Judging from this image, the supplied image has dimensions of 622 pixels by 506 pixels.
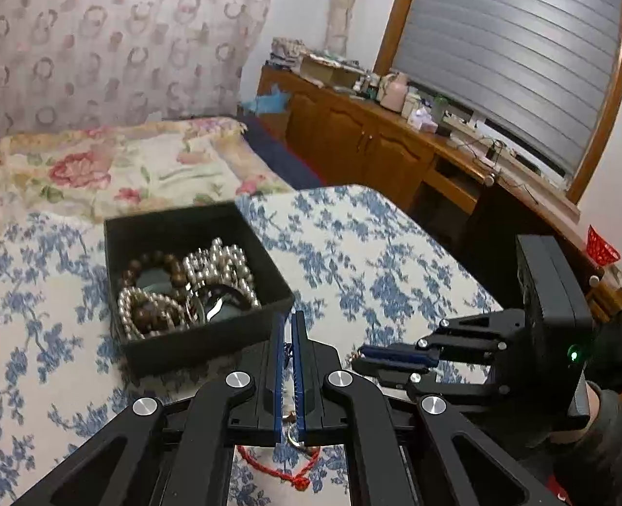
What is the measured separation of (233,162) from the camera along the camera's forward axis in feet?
3.509

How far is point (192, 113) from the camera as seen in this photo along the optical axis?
1883 millimetres

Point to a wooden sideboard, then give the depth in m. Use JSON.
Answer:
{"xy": [386, 144], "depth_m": 1.436}

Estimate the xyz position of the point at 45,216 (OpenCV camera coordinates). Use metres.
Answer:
(-0.670, -0.089, 0.530)

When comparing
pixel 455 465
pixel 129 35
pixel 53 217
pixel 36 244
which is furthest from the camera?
pixel 129 35

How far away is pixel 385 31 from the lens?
159.2cm

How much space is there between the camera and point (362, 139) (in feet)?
5.034

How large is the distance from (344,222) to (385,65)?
6.077 feet

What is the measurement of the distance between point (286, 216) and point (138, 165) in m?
0.809

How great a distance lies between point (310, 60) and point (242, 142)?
90.9cm

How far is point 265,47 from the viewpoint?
1.893m

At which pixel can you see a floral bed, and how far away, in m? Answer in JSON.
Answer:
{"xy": [119, 163], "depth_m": 0.879}

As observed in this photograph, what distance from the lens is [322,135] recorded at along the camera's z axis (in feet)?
5.688

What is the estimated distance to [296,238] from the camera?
1.191ft

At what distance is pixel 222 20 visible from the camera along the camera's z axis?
150.9cm

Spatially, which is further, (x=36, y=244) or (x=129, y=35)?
(x=129, y=35)

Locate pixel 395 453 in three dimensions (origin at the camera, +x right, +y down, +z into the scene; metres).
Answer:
(0.019, 0.042, 0.051)

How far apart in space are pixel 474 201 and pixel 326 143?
3.128 feet

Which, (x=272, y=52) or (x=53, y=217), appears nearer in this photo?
(x=53, y=217)

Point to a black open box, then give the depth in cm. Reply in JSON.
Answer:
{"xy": [211, 338], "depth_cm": 19.4}
